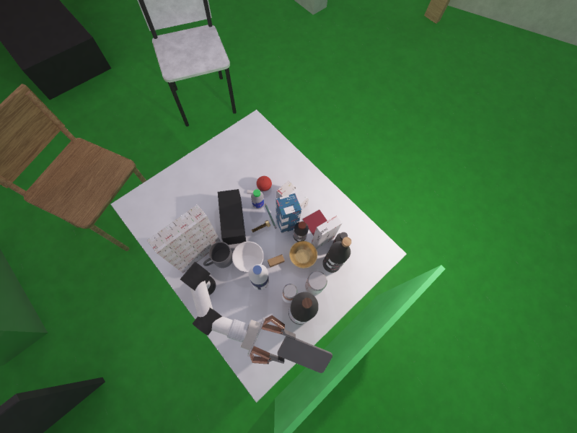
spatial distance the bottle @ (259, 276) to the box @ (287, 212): 0.25 m
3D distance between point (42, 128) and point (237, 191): 1.11 m
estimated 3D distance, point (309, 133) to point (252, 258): 1.42 m
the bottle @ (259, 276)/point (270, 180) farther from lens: Point (270, 180)
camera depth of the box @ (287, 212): 1.14 m
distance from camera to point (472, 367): 1.79 m
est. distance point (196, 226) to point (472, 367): 1.79 m
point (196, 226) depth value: 1.02 m
